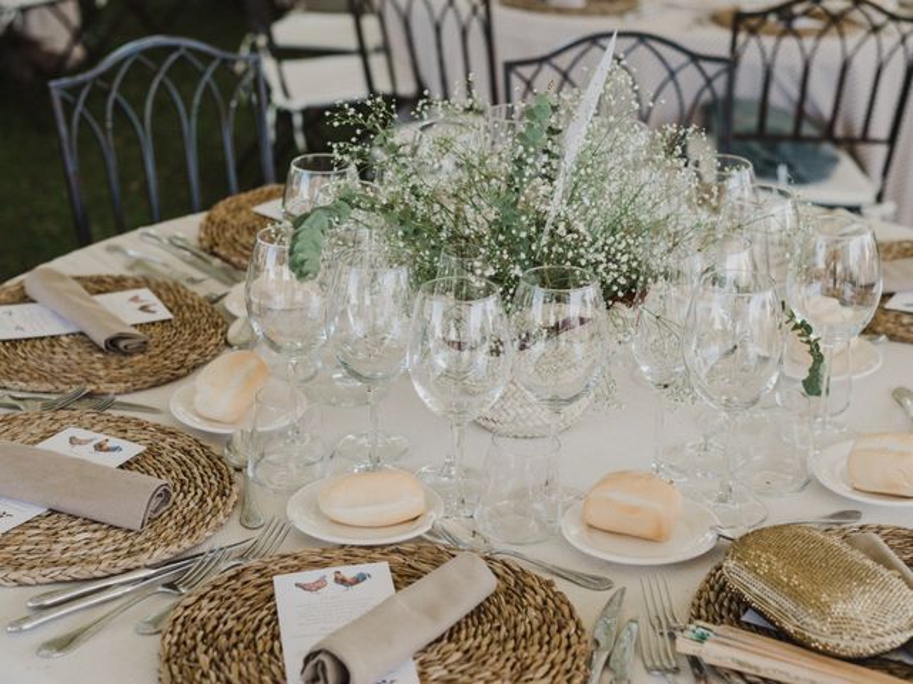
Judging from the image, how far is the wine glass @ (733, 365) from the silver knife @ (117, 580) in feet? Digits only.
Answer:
1.9
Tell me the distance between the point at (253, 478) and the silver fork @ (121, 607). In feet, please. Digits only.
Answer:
0.8
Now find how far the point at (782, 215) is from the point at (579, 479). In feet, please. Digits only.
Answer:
1.6
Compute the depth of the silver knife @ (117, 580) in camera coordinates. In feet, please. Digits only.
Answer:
5.1
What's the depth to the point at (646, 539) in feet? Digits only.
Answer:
5.3
